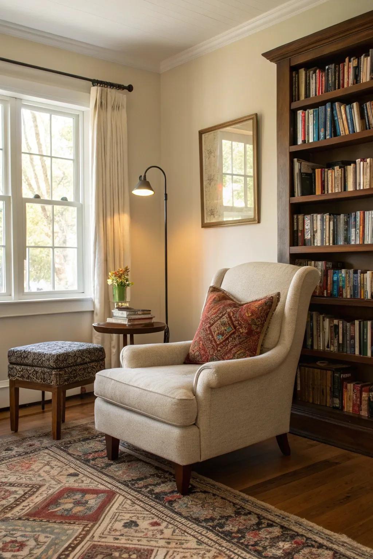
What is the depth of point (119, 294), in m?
3.811
